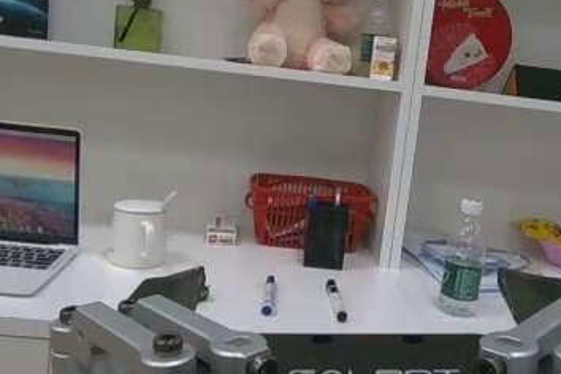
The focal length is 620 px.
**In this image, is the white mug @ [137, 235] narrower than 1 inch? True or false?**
false

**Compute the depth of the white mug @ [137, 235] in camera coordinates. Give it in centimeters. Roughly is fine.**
about 97 centimeters

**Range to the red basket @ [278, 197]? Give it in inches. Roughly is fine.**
about 46 inches

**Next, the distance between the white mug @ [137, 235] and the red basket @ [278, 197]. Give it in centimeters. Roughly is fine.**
about 29 centimeters

